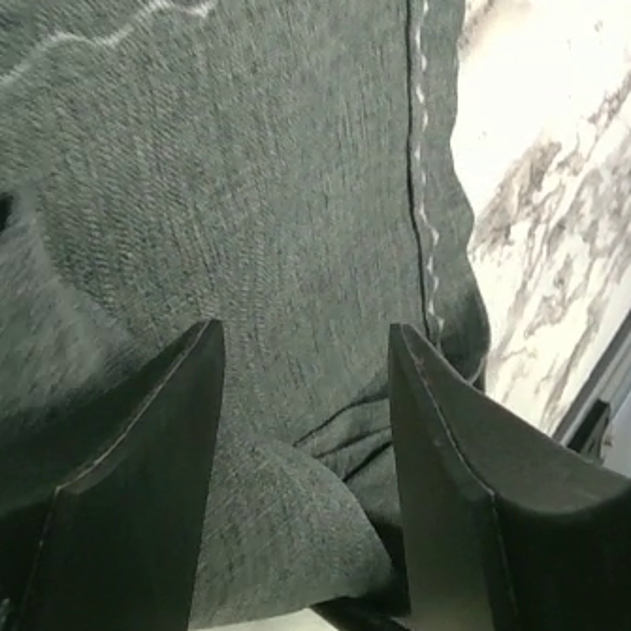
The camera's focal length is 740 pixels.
**Question:** How far does the arm still need to advance before the fingertips are even with the cloth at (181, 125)? Report lengths in millimeters.
**Answer:** 40 mm

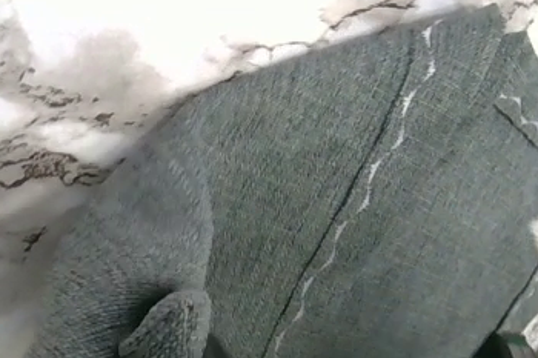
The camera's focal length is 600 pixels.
**Question:** How far does the arm still need to advance before the fingertips are even with the cloth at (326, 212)? Report lengths in millimeters.
**Answer:** 68 mm

